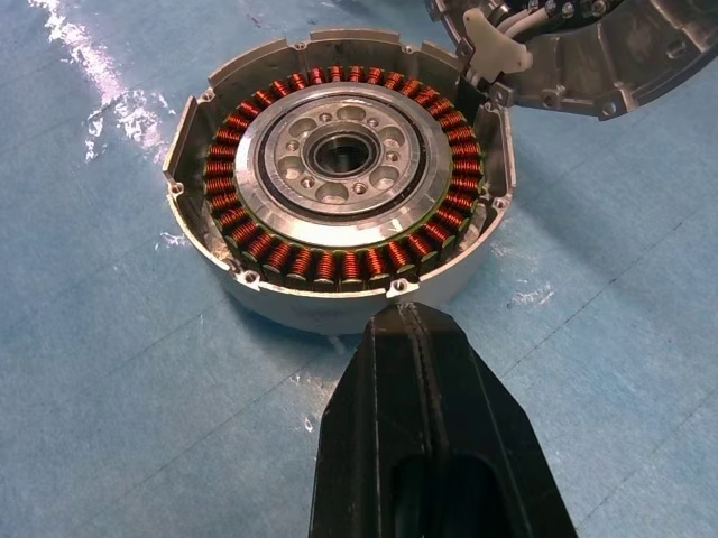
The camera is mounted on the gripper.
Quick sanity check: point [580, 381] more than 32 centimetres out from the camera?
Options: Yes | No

No

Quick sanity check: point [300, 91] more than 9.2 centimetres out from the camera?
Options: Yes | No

Yes

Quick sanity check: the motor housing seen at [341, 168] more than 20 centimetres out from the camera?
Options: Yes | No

No

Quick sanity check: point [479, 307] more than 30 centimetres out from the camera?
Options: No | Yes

No

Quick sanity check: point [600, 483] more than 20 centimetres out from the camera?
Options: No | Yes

No

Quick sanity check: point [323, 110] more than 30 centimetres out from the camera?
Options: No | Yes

No

